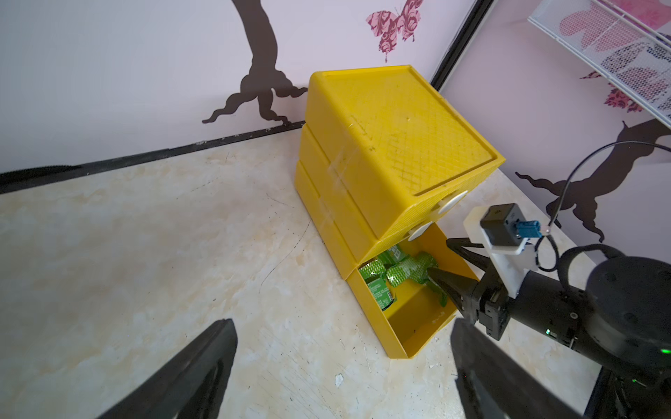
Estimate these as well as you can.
Operator: Are my finger tips less than 39 cm off from the yellow drawer seen at <406, 154>? Write 1 for yes and 0 for no.
Robot: 1
